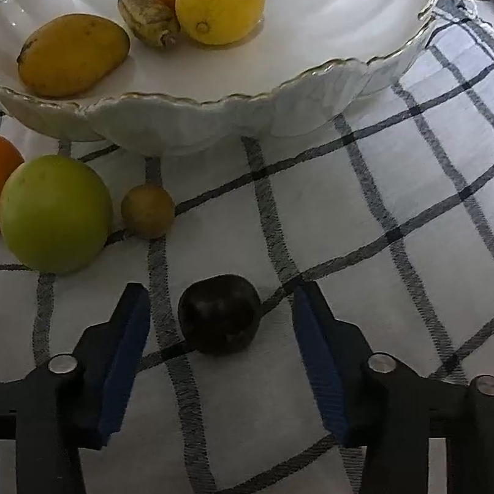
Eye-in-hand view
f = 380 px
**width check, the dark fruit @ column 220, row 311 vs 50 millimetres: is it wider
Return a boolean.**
False

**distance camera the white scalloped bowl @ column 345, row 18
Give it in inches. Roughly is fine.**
9 inches.

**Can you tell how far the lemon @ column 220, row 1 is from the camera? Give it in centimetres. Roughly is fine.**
20 centimetres.

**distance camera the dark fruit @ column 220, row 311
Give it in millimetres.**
121 millimetres.

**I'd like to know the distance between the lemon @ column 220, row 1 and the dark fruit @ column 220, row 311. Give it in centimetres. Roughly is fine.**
17 centimetres.

